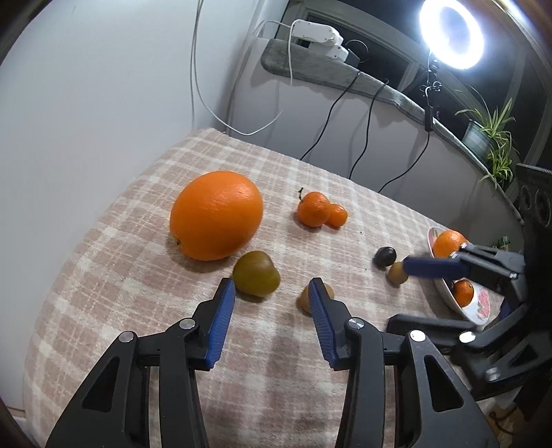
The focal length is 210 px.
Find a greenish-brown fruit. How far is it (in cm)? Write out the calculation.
Pixel: (255, 276)
Opposite edges: (243, 255), (266, 295)
Size in pixels = √((266 - 243)² + (295 - 255)²) = 46 px
Actual size ≈ 3.2 cm
Depth = focal length × actual size / size in pixels = 210 × 3.2 / 46 = 14.6 cm
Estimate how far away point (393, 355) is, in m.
0.061
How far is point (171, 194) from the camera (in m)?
0.195
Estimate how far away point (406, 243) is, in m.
0.264
